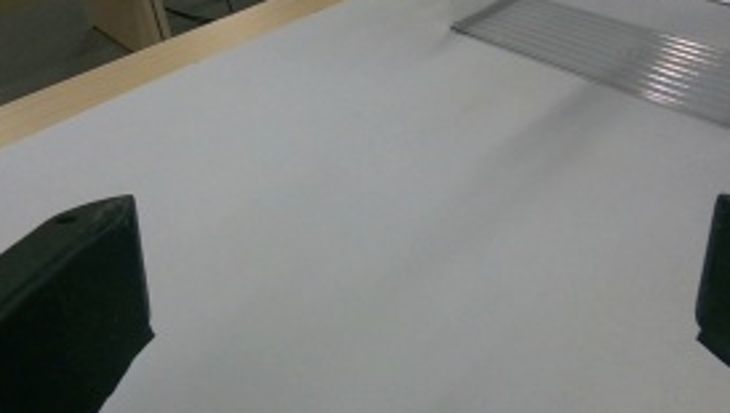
**distance from the surface at column 235, row 81 to the surface at column 123, row 409? (Unit: inches)**
9.7 inches

**distance from the surface at column 587, row 75 to the surface at column 190, row 371? (Unit: inches)**
12.2 inches

**distance from the surface at column 368, row 1 to the surface at column 65, row 393? (Unit: inches)**
19.1 inches

**Which sits in front relative to the camera, the surface at column 259, row 99 or the surface at column 368, row 1?**
the surface at column 259, row 99

**Going by depth from the camera, is the surface at column 235, row 81 the nearer one relative to the surface at column 123, row 409? Yes or no?**
no

**Estimate how far from the lens the surface at column 65, row 393 is. (Unit: inches)**
2.8 inches

